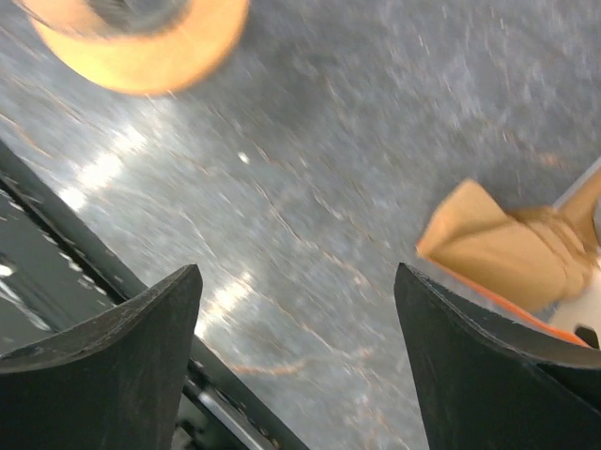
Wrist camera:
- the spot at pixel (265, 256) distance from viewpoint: 39cm
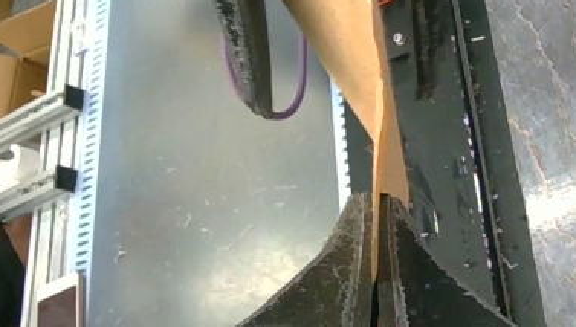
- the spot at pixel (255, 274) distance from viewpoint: 61cm
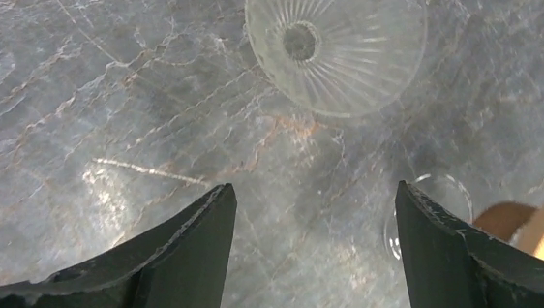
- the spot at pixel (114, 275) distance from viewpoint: 8cm
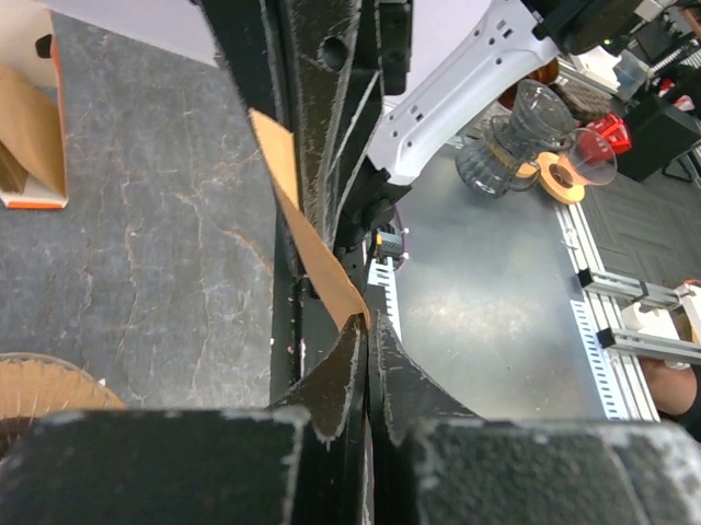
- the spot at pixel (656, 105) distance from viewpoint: 292cm
